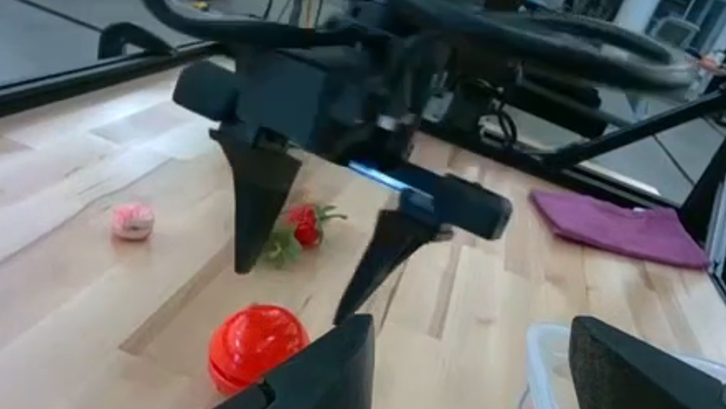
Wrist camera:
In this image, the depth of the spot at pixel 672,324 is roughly 49.5 cm.
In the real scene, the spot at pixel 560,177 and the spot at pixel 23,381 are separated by 67.1 cm, point to point.
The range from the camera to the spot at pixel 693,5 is 382.3 cm.
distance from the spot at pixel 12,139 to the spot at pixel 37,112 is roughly 5.5 cm
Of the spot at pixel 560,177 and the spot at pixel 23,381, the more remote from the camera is the spot at pixel 560,177.
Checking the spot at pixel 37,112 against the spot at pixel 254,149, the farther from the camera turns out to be the spot at pixel 37,112.
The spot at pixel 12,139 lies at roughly 45.9 cm from the camera.
